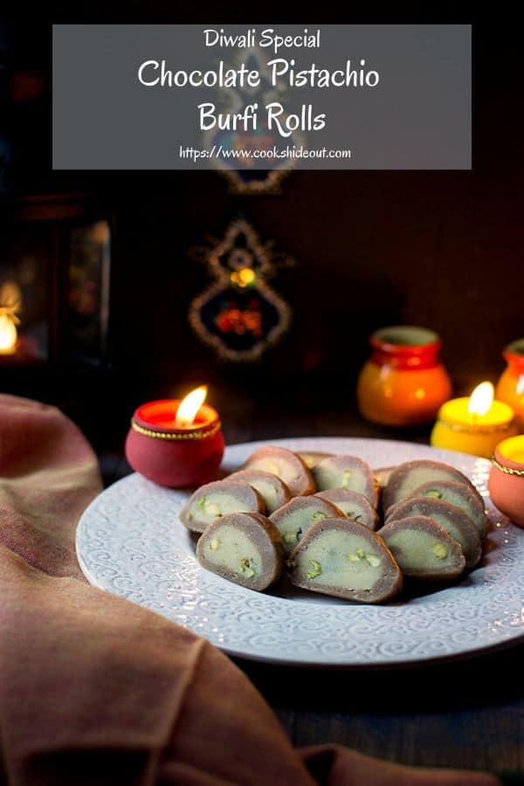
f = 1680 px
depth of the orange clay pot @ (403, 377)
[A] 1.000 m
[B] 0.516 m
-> [A] 1.000 m
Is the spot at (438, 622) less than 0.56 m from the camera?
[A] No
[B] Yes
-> [A] No
